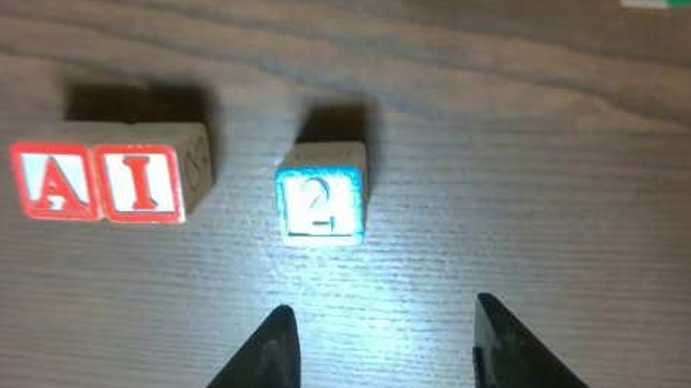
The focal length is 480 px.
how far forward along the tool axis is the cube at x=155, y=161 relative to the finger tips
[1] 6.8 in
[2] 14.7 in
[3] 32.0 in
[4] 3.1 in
[4]
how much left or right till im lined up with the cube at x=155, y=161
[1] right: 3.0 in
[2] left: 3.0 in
[2]
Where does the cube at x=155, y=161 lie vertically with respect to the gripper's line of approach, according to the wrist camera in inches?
up: 0.1 in
